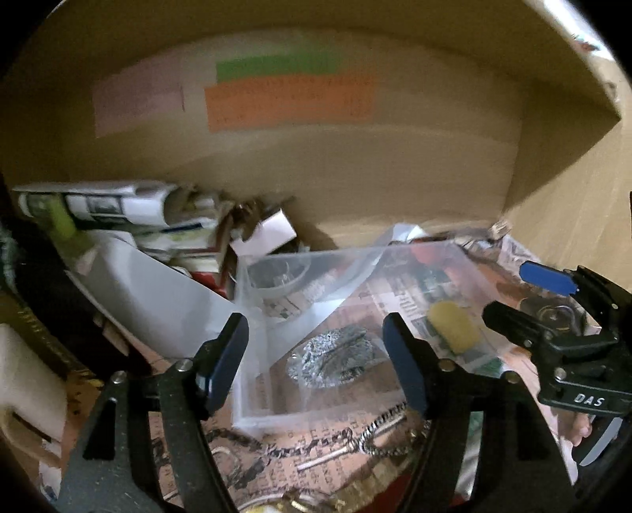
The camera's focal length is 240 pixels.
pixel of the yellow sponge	(x=452, y=326)
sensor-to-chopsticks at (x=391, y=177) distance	not visible
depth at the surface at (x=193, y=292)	22.6cm
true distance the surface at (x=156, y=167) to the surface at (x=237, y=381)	28.4cm
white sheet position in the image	(x=158, y=300)
